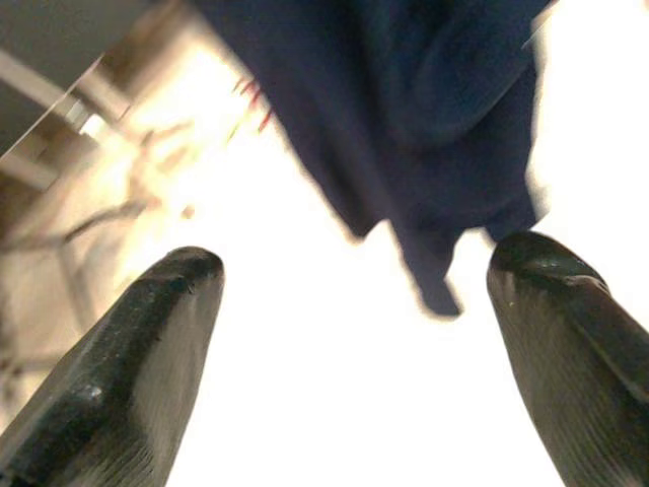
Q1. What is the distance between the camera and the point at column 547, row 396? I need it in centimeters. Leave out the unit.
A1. 7.4

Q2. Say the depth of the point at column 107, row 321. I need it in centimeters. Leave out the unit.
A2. 6.5

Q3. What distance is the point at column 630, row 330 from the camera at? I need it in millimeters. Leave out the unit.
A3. 62

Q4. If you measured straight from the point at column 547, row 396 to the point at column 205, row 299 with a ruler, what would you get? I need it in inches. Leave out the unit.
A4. 2.7

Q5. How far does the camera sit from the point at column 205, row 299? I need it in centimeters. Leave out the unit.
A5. 8.6

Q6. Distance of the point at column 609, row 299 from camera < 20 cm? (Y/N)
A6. Y.

